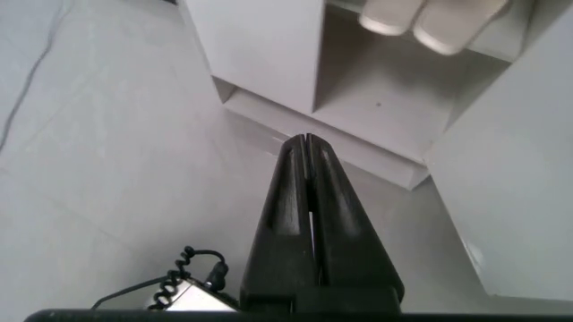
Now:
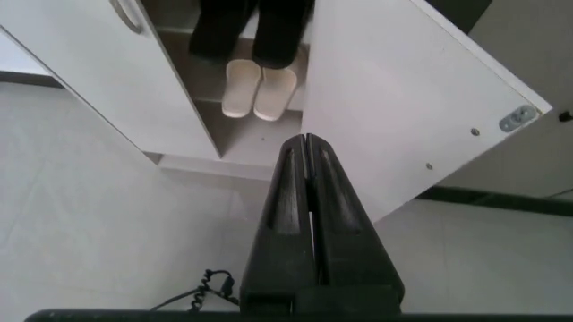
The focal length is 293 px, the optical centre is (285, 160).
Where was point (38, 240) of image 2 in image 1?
[66, 148]
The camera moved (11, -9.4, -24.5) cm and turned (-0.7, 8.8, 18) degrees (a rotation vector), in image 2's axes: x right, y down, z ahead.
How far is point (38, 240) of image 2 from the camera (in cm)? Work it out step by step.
Match in image 1: (66, 148)
Lens distortion: small
Without the rotation = (66, 148) rotated by (0.7, -8.8, -18) degrees = (-5, 228)
Disparity in x = -5 - 38 = -43 px
Pixels from centre = -5 - 285 = -290 px
Depth = (focal length · move right - pixels from centre · move ahead) / disparity = (293 · 11 - (-290) · (-24.5)) / (-43) = (3223 - 7105) / (-43) = -3882 / (-43) = 90.3 cm
